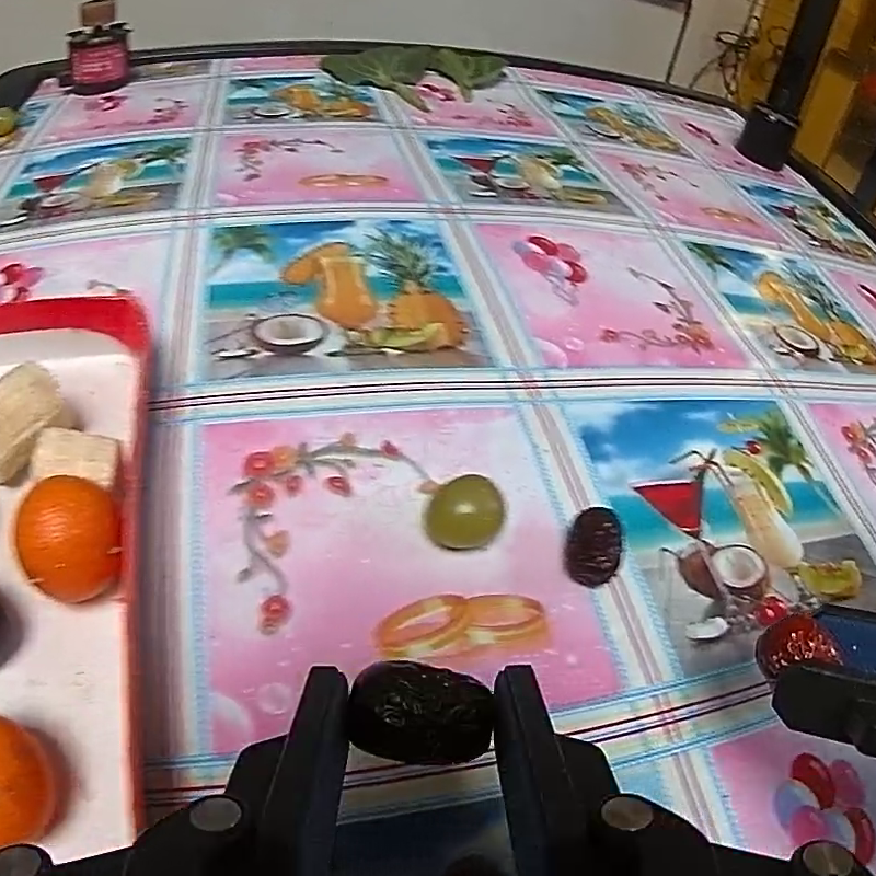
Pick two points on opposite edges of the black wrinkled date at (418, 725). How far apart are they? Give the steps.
Real size ≈ 1.8 cm
Opposite edges: (409, 765), (432, 666)
Size in the image = √((432 − 409)² + (765 − 666)²) = 102 px
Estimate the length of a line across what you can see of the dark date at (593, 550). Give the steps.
Real size ≈ 2.8 cm
Opposite edges: (593, 506), (593, 588)
Size in the image = 588 − 506 = 82 px
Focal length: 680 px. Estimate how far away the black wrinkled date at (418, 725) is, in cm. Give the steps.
Depth = focal length × real size ÷ size in the image = 680 × 1.8 ÷ 102 = 12.0 cm
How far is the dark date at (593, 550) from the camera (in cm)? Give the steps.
Depth = focal length × real size ÷ size in the image = 680 × 2.8 ÷ 82 = 23.2 cm
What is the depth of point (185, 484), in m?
0.226
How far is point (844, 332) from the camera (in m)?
0.373
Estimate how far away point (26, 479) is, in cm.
20.9
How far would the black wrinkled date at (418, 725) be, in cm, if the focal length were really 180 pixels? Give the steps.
Depth = focal length × real size ÷ size in the image = 180 × 1.8 ÷ 102 = 3.2 cm
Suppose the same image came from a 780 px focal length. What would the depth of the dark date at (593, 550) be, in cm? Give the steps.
Depth = focal length × real size ÷ size in the image = 780 × 2.8 ÷ 82 = 26.6 cm
